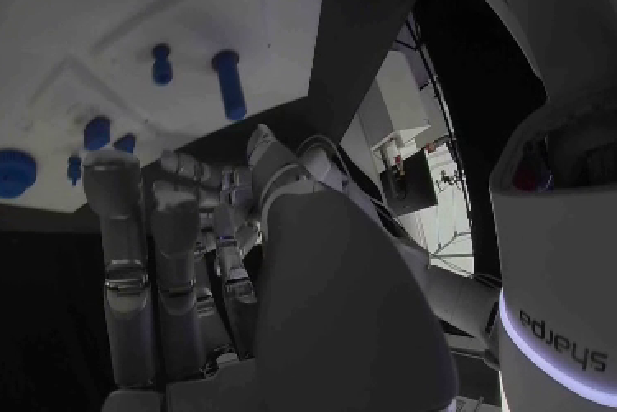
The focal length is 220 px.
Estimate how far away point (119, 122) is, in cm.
16.1
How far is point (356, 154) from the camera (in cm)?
155.3
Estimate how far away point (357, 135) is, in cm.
158.4
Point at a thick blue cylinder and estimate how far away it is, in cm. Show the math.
Pixel: (226, 61)
Edges: (223, 51), (234, 119)
Apparent size = √((234 − 223)² + (119 − 51)²) = 69 px
Physical size ≈ 4.7 cm
Depth = focal length × physical size ÷ apparent size = 220 × 4.7 ÷ 69 = 15.0 cm
